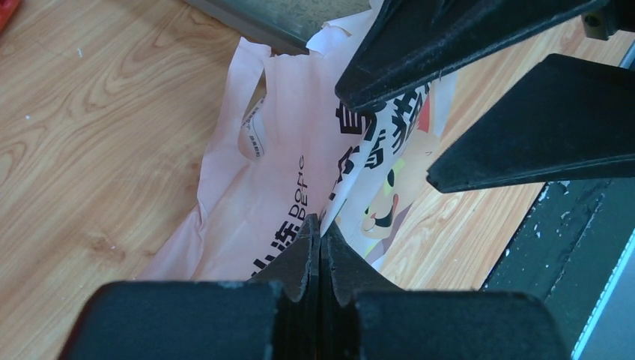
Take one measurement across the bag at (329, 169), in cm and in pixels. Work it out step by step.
Actual size ≈ 13.7 cm
Opposite edges: (218, 121), (410, 204)
Size in the image = √((410 − 218)² + (204 − 121)²) = 209 px
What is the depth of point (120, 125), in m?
0.263
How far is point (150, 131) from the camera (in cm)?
26.7
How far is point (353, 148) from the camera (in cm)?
12.9
